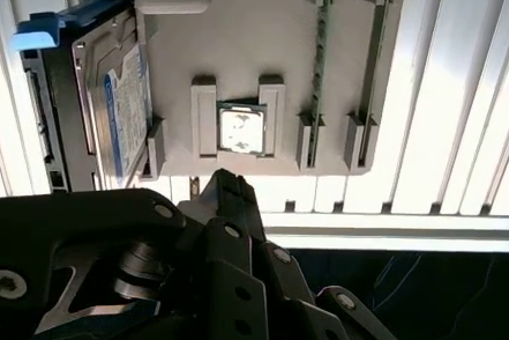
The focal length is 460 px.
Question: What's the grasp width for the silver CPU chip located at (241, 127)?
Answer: 1.2 inches

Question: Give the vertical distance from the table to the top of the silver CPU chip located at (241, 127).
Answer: 0.8 inches

